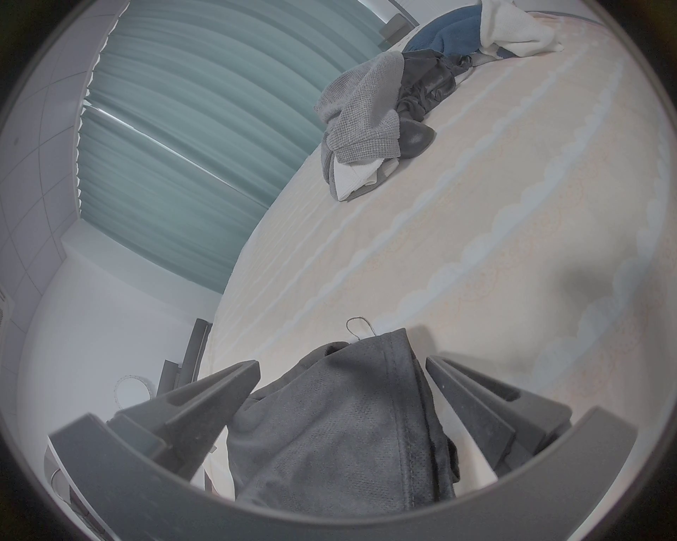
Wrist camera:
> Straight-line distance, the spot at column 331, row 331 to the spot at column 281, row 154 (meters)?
1.491 m
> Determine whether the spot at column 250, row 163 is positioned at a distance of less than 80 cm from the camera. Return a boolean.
false
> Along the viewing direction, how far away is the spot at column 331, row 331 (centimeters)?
17.1 cm
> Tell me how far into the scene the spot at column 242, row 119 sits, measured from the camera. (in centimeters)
99.3 cm
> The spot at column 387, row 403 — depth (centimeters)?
8.0 cm
